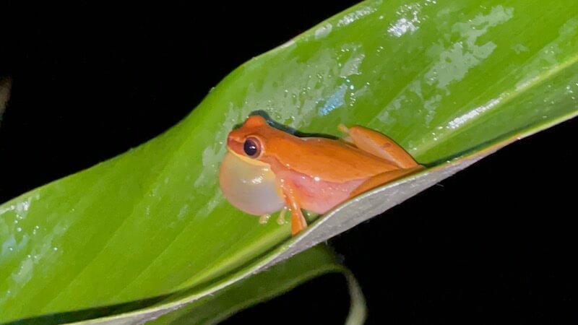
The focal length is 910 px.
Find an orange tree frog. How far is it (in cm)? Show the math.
Location: (305, 169)
Edges: (219, 175), (420, 165)
Apparent size = √((420 - 219)² + (175 - 165)²) = 201 px
Physical size ≈ 2.5 cm
Distance from the camera = focal length · physical size / apparent size = 910 · 2.5 / 201 = 11.3 cm
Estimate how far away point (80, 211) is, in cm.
10.3
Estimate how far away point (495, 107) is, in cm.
10.4
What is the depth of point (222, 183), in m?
0.109
